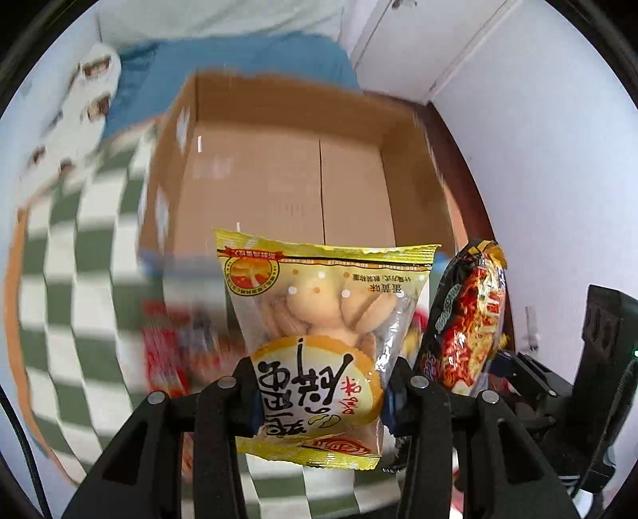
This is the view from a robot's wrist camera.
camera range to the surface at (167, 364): 0.236 m.
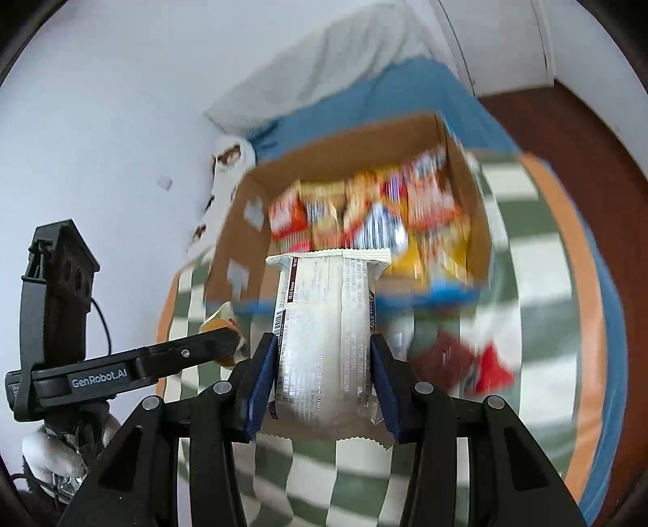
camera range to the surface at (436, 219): 0.308 m.
